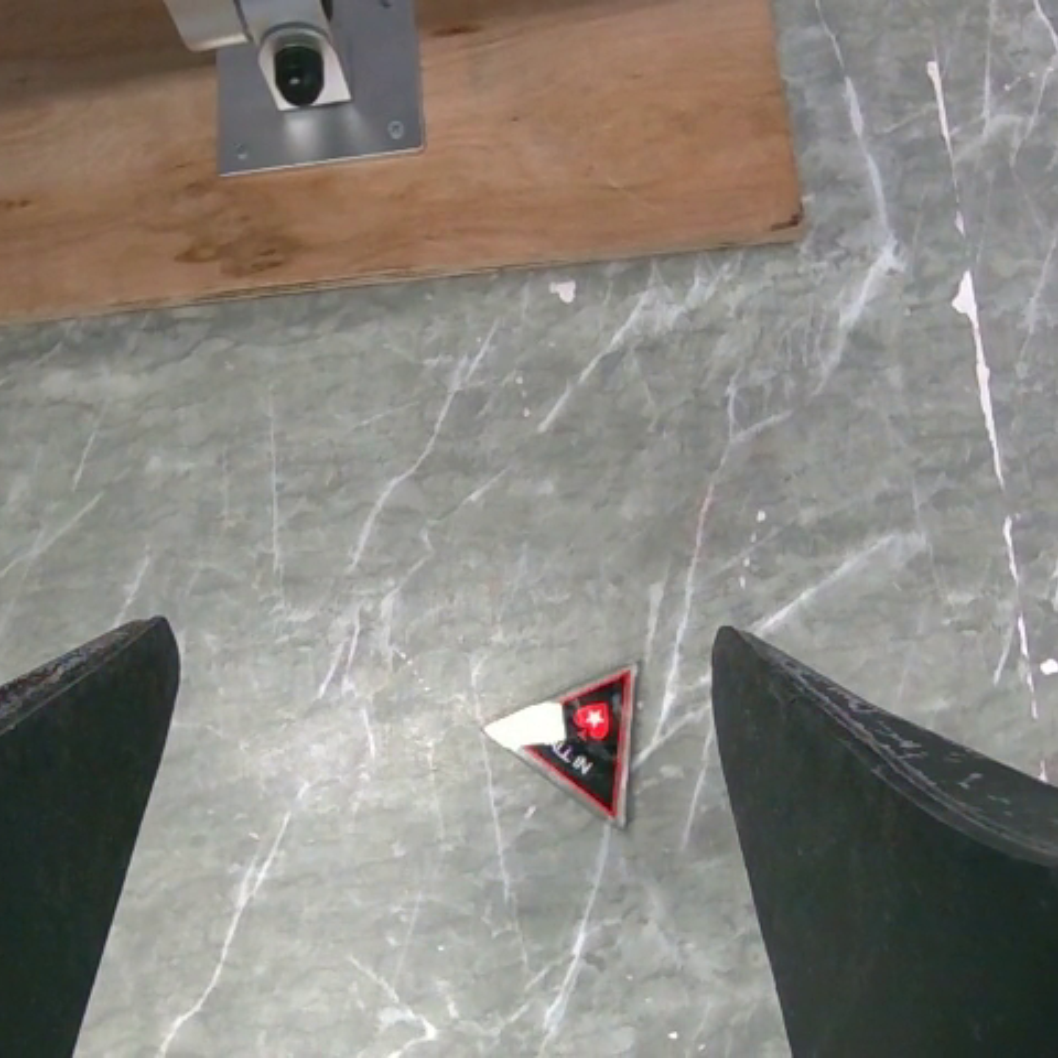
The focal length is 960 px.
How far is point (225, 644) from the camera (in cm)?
41.6
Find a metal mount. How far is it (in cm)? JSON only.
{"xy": [314, 56], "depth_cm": 41.8}
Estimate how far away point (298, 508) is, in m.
0.427
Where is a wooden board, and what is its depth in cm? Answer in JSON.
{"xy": [607, 120], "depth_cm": 44.5}
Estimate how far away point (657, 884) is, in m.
0.376
